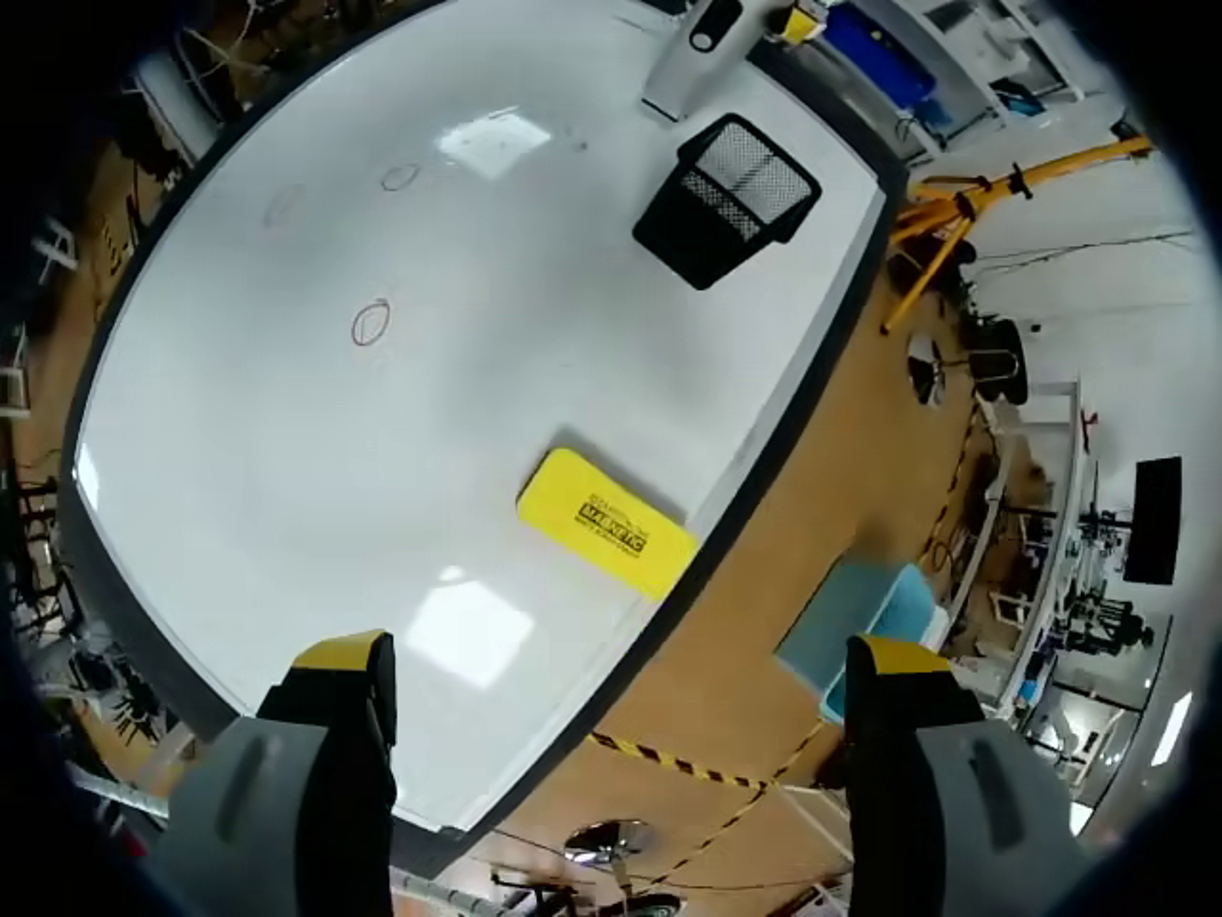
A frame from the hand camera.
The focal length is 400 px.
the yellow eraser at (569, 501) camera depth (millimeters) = 229
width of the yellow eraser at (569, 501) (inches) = 1.8
